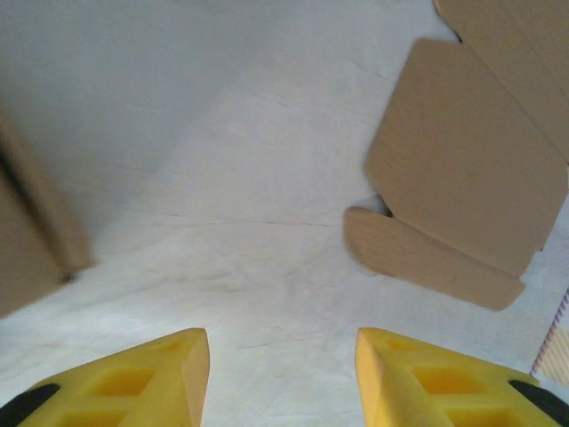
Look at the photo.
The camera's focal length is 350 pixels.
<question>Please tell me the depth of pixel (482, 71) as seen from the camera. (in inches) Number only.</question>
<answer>12.4</answer>
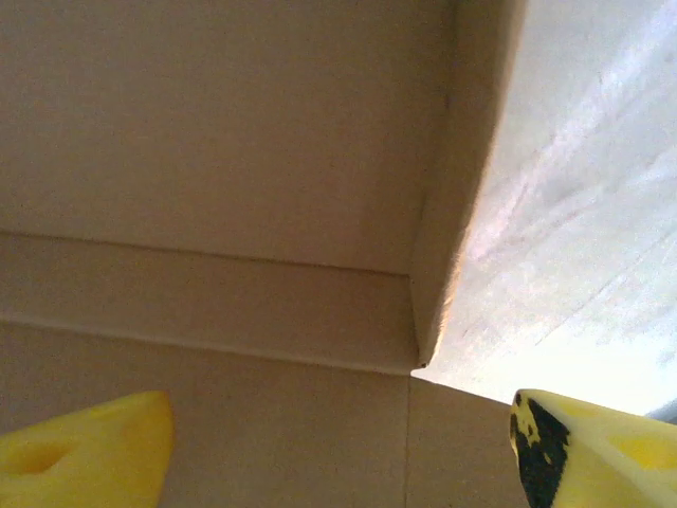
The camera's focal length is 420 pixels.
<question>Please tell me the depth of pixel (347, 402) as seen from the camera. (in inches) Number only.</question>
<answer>6.4</answer>
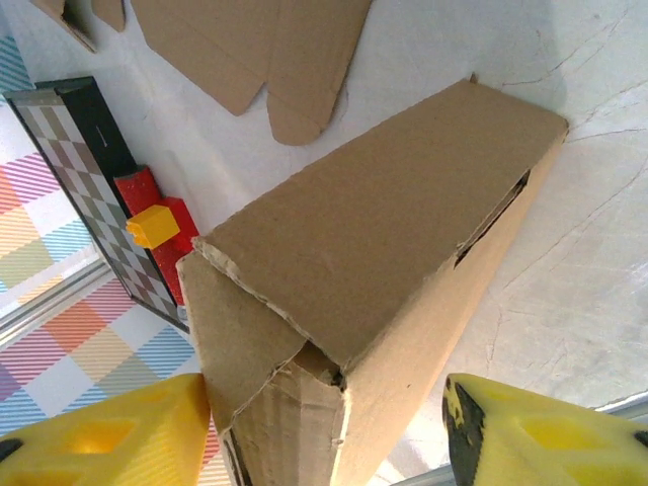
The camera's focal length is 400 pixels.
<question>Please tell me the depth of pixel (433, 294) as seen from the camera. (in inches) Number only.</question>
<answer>4.4</answer>
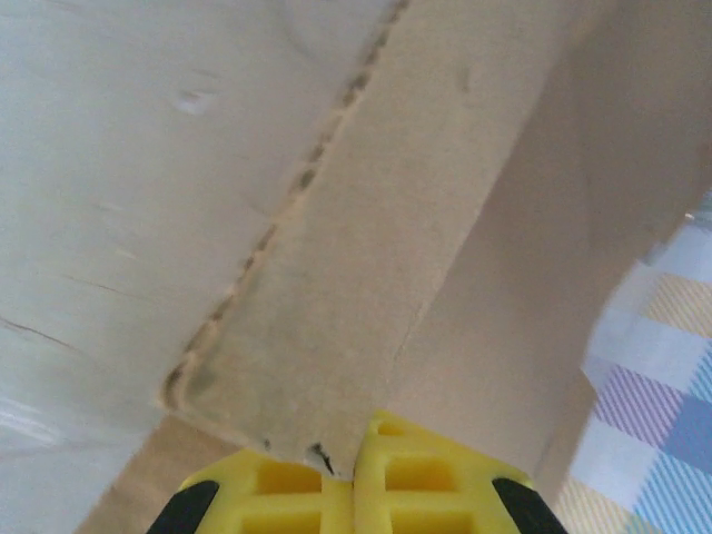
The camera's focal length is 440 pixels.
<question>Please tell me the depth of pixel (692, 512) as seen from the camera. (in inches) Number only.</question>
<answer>20.3</answer>
